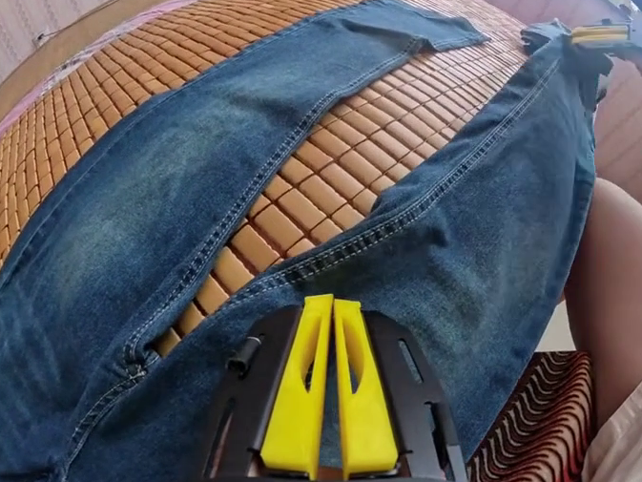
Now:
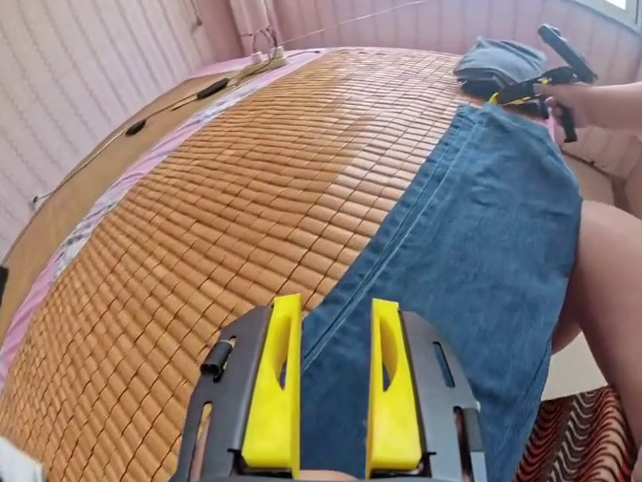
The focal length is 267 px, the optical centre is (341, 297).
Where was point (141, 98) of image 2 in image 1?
out of view
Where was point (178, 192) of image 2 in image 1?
[200, 26]
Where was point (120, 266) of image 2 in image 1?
[110, 81]
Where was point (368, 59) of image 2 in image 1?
out of view
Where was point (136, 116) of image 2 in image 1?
out of view
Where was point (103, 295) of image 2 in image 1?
[81, 106]
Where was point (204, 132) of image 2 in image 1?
out of view
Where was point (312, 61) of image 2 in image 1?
out of view
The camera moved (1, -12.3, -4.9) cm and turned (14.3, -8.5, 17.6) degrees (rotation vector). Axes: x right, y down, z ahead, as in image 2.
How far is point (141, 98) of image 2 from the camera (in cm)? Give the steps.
Match in image 1: out of view, so can't triangulate
Estimated depth ≈ 132.9 cm
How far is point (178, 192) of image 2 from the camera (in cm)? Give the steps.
Match in image 1: (200, 26)
Lens distortion: too large to triangulate
Estimated depth ≈ 62.8 cm
